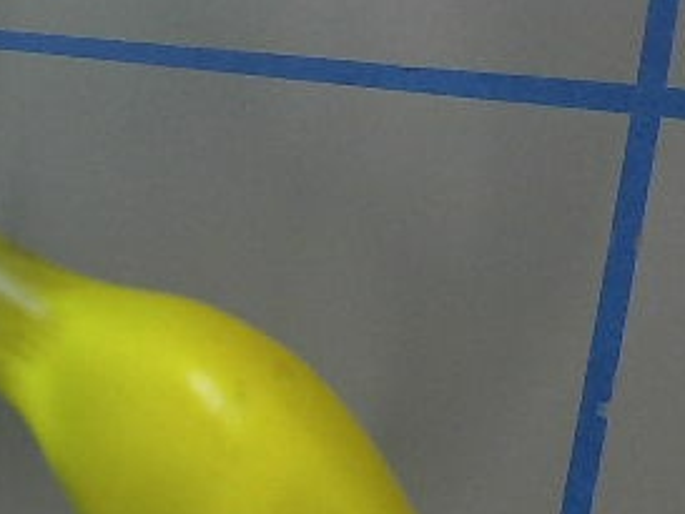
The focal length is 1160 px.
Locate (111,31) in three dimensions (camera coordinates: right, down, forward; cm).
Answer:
(-11.0, -10.8, 54.2)

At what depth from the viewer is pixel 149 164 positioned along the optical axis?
522mm

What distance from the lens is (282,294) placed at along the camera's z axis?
0.475 meters

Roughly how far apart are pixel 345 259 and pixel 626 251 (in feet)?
0.366

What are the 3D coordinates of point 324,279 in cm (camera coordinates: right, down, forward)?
(-0.7, 0.9, 46.3)

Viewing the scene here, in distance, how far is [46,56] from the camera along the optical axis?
56.9 centimetres

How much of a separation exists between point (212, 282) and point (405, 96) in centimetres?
11.9

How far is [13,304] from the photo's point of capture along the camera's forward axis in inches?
6.34

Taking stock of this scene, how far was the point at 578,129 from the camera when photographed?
40.7cm

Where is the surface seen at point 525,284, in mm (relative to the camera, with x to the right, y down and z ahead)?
(63, 9, 416)

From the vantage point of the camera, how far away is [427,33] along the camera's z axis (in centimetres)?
44.4

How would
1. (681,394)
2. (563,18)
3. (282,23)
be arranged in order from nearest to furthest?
1. (681,394)
2. (563,18)
3. (282,23)

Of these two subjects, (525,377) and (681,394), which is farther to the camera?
(525,377)

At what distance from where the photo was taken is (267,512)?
13.8 cm

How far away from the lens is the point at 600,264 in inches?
15.76

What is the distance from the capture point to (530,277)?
0.415m

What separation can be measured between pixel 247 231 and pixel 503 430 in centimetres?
13.7

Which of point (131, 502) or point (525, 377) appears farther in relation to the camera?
point (525, 377)

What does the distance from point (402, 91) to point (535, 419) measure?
0.132 meters

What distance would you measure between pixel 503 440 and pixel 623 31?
0.482 feet

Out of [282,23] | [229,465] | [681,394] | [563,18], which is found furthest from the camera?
[282,23]

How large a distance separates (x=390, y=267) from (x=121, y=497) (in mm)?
308

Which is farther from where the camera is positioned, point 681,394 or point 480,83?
point 480,83
